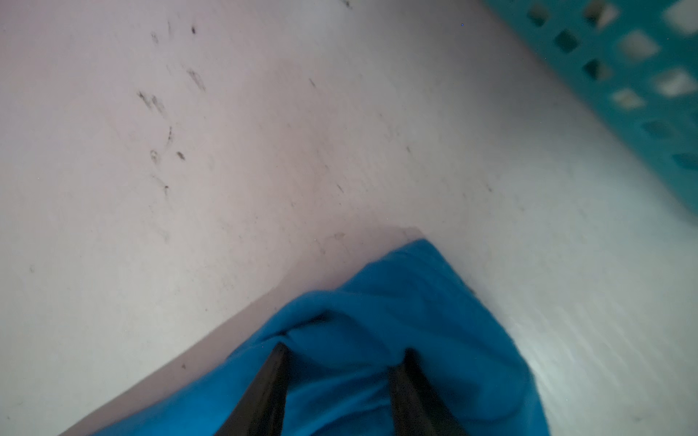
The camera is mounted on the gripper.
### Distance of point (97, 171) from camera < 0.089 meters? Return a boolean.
false

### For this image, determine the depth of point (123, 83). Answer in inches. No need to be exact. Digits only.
5

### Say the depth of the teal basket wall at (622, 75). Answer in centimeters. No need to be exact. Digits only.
6

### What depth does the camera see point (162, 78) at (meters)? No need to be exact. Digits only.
0.12

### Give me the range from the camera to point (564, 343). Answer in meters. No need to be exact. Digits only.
0.09

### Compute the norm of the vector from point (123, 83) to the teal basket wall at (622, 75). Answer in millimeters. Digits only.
192

